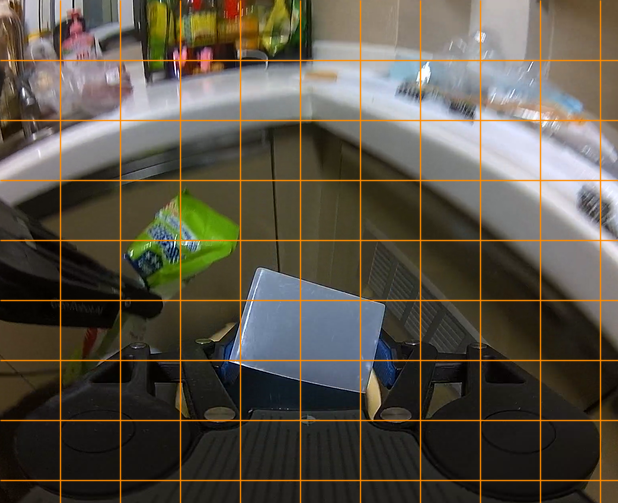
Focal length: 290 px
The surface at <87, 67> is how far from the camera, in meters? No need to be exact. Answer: 0.45 meters.
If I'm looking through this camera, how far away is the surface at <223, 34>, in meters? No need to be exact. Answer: 0.53 meters.
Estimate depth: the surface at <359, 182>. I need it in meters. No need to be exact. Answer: 0.34 meters.
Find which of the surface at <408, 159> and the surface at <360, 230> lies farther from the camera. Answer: The surface at <360, 230>.
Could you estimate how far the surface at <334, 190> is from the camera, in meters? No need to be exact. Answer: 0.39 meters.
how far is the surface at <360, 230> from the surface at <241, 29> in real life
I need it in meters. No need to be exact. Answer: 0.57 meters.
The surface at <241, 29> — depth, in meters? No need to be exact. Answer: 0.54 meters.
